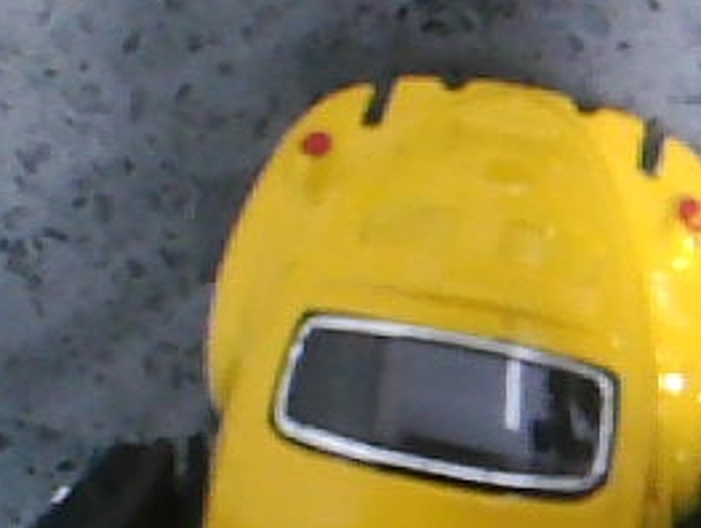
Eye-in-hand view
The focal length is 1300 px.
The picture puts pixel column 513, row 201 at a depth of 10 centimetres.
In this image, the depth of pixel column 657, row 300 is roughly 10 centimetres.
The camera sees pixel column 374, row 433 at a depth of 10 centimetres.
The estimated depth of pixel column 246, row 73 from the camera is 13 centimetres.
The scene depth at pixel column 689, row 412 is 11 centimetres.
Between pixel column 451, row 190 and pixel column 657, row 300, the distance is 2 centimetres.
